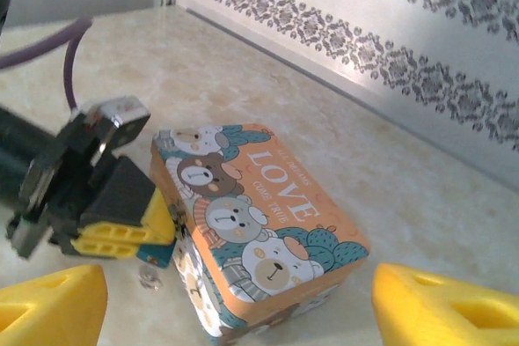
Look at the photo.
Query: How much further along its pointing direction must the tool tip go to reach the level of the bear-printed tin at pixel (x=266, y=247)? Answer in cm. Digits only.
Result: 12.7
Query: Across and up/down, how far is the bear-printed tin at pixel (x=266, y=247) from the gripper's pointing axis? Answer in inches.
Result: right 0.8, down 3.9
